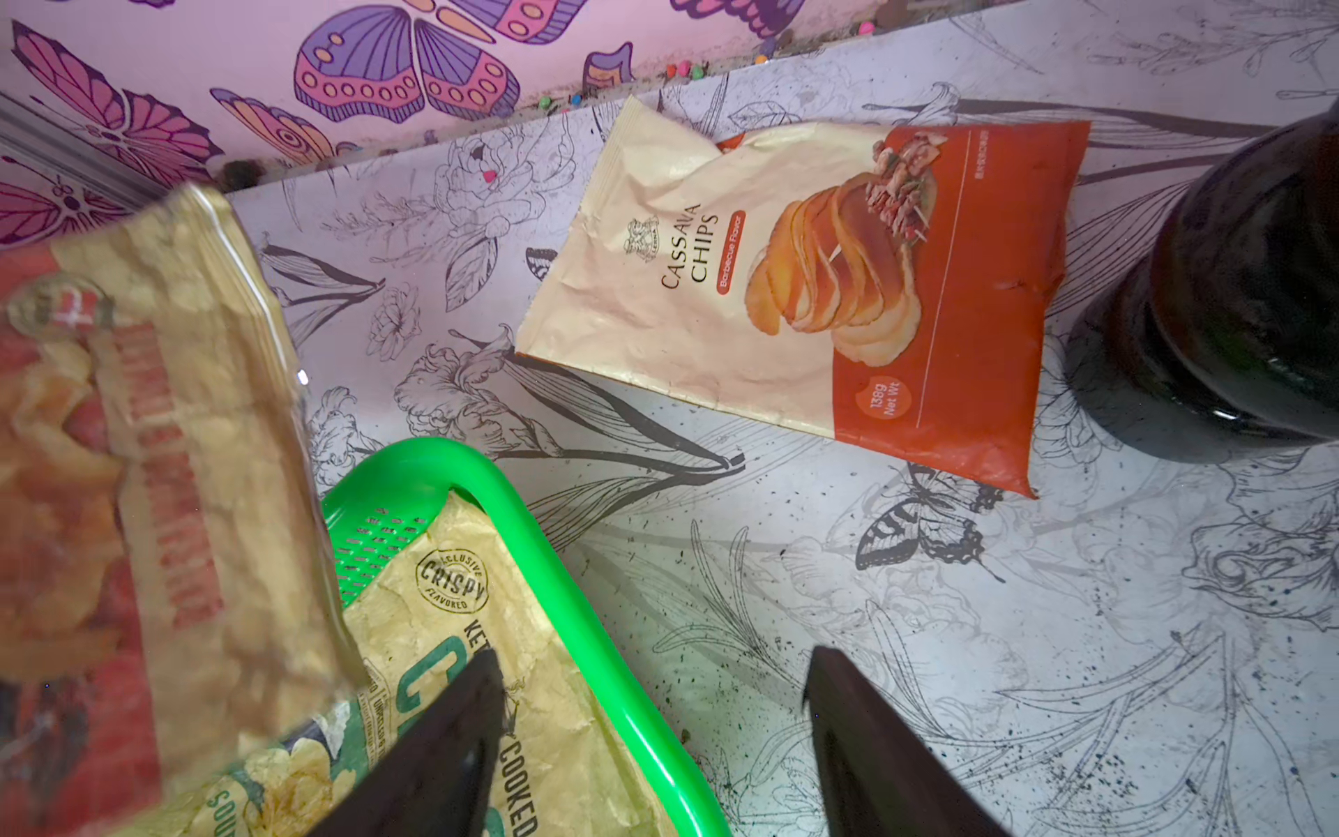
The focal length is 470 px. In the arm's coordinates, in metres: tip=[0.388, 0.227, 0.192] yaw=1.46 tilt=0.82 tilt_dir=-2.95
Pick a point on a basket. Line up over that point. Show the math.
Basket: at (383, 503)
Where the gripper would land: (757, 613)
Offset right in the image ≈ -0.182 m
Offset up in the image ≈ 0.050 m
Image right, in the arm's axes = (cos(yaw), sin(yaw)) = (cos(1.46), sin(1.46)) = (0.111, 0.994)
Image up, in the arm's axes = (-sin(yaw), cos(yaw)) = (-0.994, 0.111)
Move = offset right × image right + offset up × image up = -0.182 × (0.111, 0.994) + 0.050 × (-0.994, 0.111) = (-0.070, -0.175) m
Target = tip + move = (0.388, 0.227) + (-0.070, -0.175) = (0.318, 0.052) m
Length of the move = √((-0.070)² + (-0.175)²) = 0.188 m
Lined up before the move (within 0.02 m)? 0.188 ≥ 0.02, so no
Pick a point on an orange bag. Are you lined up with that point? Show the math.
Orange bag: at (816, 280)
Where the gripper would land: (757, 613)
Offset right in the image ≈ 0.046 m
Offset up in the image ≈ 0.172 m
Image right, in the arm's axes = (cos(yaw), sin(yaw)) = (cos(1.46), sin(1.46)) = (0.111, 0.994)
Image up, in the arm's axes = (-sin(yaw), cos(yaw)) = (-0.994, 0.111)
Move = offset right × image right + offset up × image up = 0.046 × (0.111, 0.994) + 0.172 × (-0.994, 0.111) = (-0.166, 0.065) m
Target = tip + move = (0.388, 0.227) + (-0.166, 0.065) = (0.222, 0.292) m
Length of the move = √((-0.166)² + 0.065²) = 0.178 m
Lined up (within 0.02 m)? 0.178 ≥ 0.02, so no
